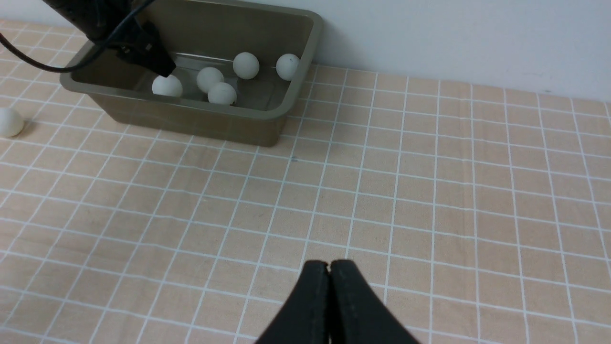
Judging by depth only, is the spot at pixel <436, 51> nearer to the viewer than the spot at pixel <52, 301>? Nope
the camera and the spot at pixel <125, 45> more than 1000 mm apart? Nope
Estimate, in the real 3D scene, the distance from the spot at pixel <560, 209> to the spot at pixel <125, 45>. About 539 mm, straight-line.
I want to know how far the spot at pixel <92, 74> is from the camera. Looks like 577 mm.
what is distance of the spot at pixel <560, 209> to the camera About 524 mm from the camera.
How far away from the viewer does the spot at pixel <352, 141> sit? Roughly 595 mm.
